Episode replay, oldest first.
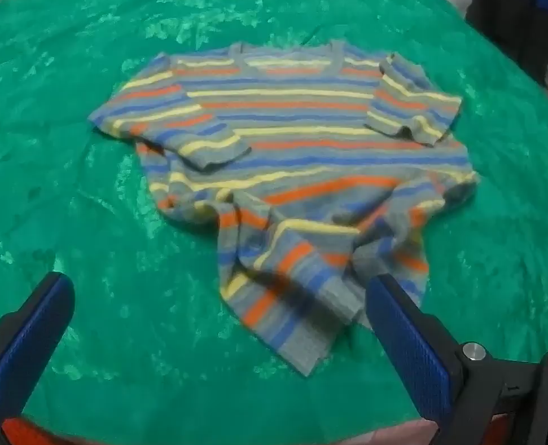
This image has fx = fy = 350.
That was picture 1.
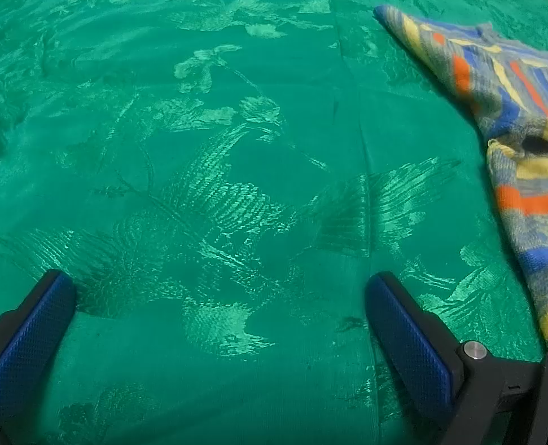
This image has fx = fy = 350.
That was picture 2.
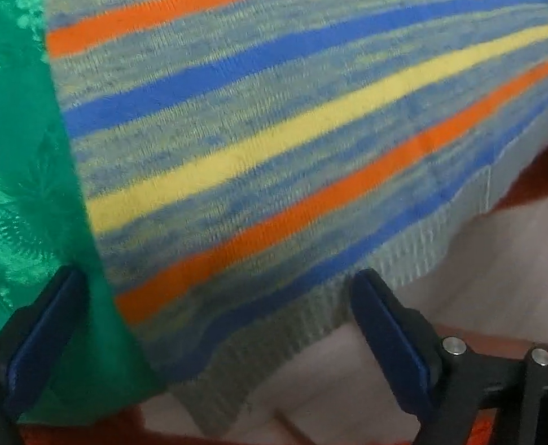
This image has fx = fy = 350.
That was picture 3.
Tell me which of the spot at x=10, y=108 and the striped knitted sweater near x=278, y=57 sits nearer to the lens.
The spot at x=10, y=108.
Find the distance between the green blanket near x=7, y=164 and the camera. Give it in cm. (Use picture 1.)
About 31.6 cm.
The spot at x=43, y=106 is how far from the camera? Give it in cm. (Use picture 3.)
About 8.2 cm.
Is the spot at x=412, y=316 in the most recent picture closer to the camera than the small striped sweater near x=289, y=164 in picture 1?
Yes.
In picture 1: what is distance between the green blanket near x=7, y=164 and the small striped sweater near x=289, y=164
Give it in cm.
About 32.5 cm.
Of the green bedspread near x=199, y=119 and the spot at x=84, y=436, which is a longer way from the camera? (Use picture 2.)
The green bedspread near x=199, y=119.
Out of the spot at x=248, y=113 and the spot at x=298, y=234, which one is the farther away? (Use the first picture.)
The spot at x=248, y=113.
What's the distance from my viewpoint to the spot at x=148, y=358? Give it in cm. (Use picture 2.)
About 8.6 cm.
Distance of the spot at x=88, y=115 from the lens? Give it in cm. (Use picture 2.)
About 13.5 cm.
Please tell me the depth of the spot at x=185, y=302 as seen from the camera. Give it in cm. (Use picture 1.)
About 25.5 cm.
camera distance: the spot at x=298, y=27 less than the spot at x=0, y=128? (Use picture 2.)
No.
